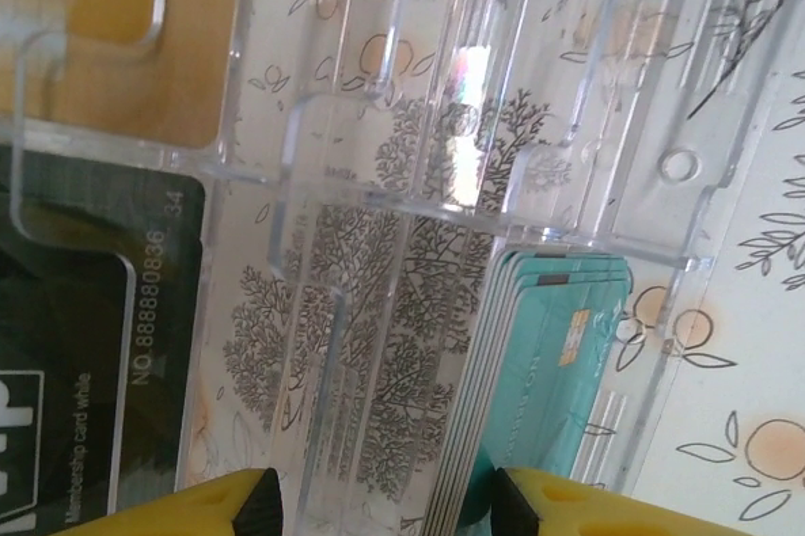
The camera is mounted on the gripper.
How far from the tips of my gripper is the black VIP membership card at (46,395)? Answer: approx. 5.8 cm
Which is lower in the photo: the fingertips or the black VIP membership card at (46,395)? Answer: the fingertips
